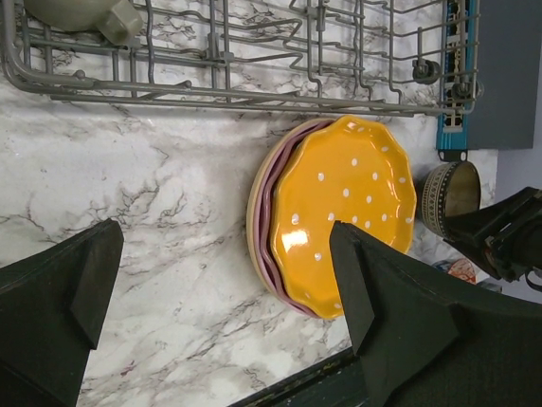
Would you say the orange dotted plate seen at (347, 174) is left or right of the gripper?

Right.

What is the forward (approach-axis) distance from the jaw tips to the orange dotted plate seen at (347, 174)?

6 in.

